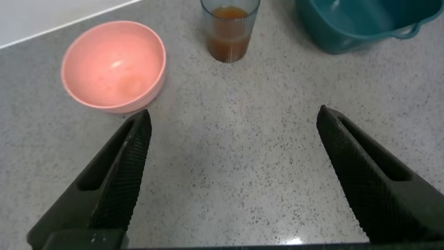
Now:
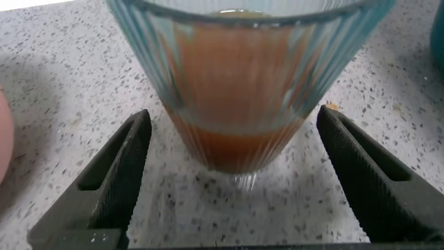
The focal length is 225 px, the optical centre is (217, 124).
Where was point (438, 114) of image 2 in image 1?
[301, 33]
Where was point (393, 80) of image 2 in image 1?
[287, 22]
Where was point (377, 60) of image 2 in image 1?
[281, 14]
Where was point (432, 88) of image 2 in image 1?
[300, 23]
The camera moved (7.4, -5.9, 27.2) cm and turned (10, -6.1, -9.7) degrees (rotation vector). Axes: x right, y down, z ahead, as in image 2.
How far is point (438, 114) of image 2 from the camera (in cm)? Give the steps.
In image 1: (301, 33)
Lens distortion: small
Corrected for the turn = (301, 33) rotated by (-10, 6.1, 9.7) degrees = (336, 90)
Parallax in x = 336 - 438 = -102 px
Pixels from centre = 336 - 217 = 119 px
Depth = (focal length * move right - pixels from centre * move ahead) / parallax = (225 * 7.4 - 119 * 27.2) / (-102) = (1665 - 3236.8) / (-102) = -1571.8 / (-102) = 15.4 cm
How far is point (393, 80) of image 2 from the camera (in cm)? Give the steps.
In image 1: (287, 22)
Lens distortion: small
Corrected for the turn = (287, 22) rotated by (-10, 6.1, 9.7) degrees = (322, 78)
Parallax in x = 322 - 393 = -71 px
Pixels from centre = 322 - 217 = 105 px
Depth = (focal length * move right - pixels from centre * move ahead) / parallax = (225 * 7.4 - 105 * 27.2) / (-71) = (1665 - 2856) / (-71) = -1191 / (-71) = 16.8 cm
